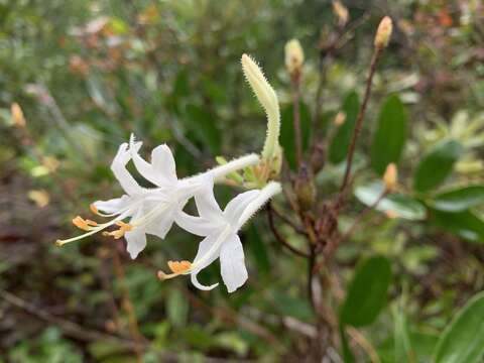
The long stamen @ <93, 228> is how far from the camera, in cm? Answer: about 22.4 cm
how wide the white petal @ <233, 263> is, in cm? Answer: about 0.6 cm
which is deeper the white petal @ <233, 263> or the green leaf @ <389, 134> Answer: the green leaf
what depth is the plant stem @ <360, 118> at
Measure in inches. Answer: about 8.9 in
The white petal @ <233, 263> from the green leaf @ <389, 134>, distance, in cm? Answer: about 11.5 cm
